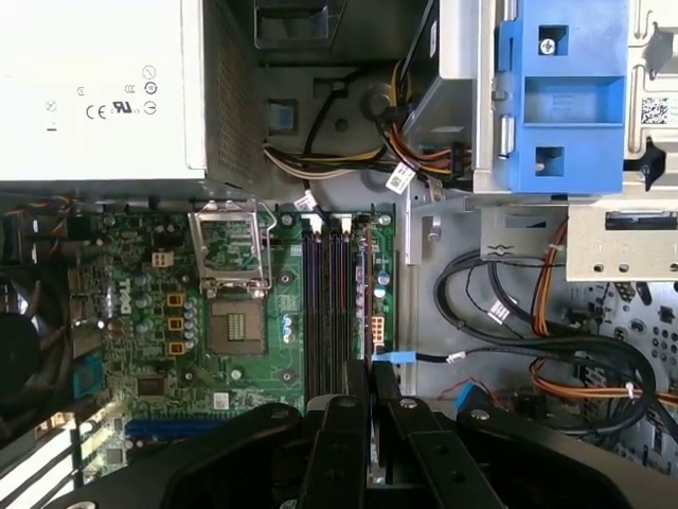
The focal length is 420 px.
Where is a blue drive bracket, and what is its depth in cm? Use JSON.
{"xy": [561, 63], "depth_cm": 15.0}
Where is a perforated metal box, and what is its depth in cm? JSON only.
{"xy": [125, 90], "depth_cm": 16.2}
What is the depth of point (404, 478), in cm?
10.0
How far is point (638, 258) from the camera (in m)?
0.165
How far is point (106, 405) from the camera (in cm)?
32.1
